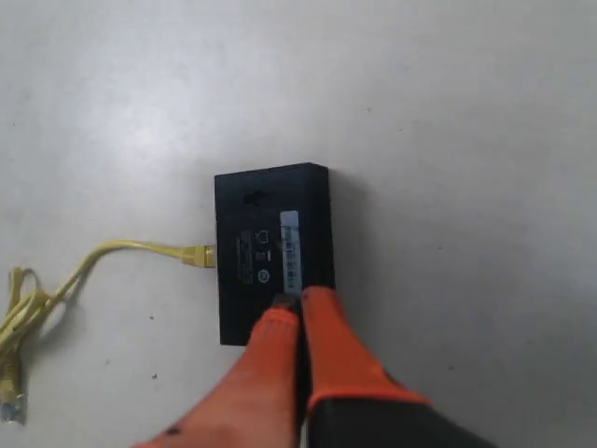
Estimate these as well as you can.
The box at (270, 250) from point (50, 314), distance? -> 0.210 m
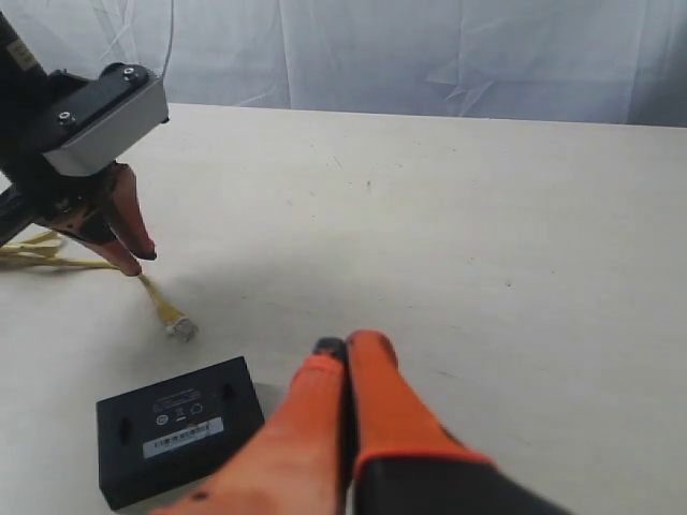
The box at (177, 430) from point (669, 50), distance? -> 0.710 m
